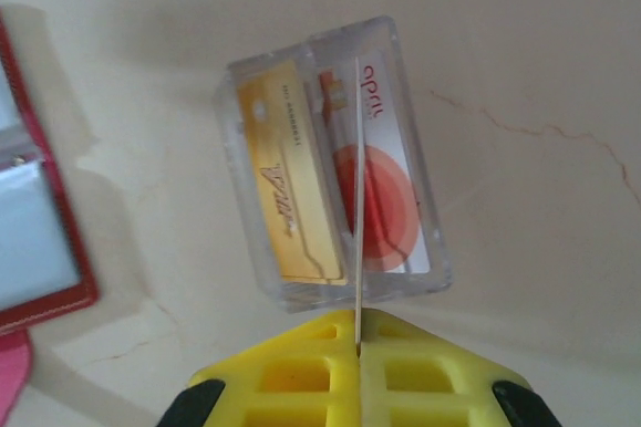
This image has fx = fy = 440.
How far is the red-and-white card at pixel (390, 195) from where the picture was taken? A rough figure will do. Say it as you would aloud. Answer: seventeen centimetres
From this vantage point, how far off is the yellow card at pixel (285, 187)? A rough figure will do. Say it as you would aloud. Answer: nineteen centimetres
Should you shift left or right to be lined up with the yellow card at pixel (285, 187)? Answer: left
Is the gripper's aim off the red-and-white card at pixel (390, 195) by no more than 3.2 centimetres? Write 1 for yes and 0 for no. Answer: 1
